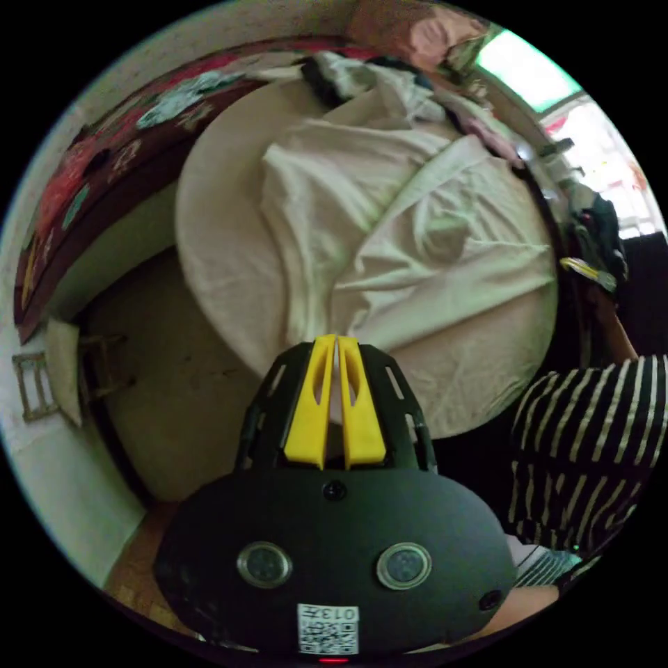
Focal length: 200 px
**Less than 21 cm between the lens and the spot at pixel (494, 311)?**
no

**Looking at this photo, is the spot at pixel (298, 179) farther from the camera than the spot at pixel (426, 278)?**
no

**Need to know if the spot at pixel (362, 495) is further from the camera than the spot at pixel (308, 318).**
no

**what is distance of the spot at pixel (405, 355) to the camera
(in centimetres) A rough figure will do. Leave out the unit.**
25

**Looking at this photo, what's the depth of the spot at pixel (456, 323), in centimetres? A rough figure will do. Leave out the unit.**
26

